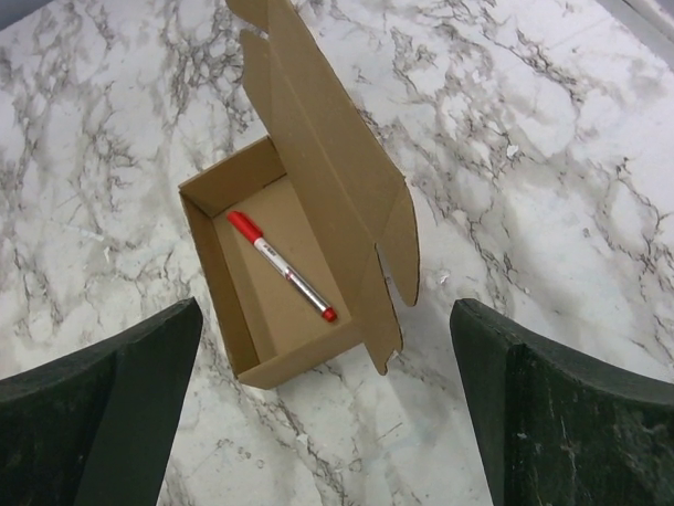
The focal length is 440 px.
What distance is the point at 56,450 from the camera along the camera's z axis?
74mm

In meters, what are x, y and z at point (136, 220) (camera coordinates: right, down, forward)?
(-0.204, -0.033, 0.444)

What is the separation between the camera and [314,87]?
0.748ft

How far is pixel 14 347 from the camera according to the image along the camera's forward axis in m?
0.427

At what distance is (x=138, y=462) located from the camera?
0.336 ft

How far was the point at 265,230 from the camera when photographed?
394mm

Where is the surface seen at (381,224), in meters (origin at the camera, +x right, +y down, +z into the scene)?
(0.020, -0.013, 0.198)

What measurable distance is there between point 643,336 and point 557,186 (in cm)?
12.4

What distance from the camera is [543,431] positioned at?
0.083 metres

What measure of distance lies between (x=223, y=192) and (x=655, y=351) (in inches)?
13.85

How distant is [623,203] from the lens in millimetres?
316

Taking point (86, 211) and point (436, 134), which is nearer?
point (436, 134)

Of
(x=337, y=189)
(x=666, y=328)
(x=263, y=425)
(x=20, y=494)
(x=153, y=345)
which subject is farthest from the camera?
(x=263, y=425)

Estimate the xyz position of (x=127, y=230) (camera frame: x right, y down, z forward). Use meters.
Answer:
(-0.212, -0.023, 0.442)

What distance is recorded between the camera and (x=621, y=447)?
60mm

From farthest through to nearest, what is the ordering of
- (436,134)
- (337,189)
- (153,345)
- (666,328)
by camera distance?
(436,134), (666,328), (337,189), (153,345)

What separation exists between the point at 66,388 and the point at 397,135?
358 mm

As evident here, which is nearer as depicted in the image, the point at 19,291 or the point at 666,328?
the point at 666,328

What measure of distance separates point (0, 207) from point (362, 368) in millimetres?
477

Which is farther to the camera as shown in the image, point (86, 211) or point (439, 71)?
point (86, 211)

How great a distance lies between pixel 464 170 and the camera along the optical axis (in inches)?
14.25

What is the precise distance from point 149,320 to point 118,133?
461 millimetres

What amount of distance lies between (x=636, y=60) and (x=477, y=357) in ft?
1.215
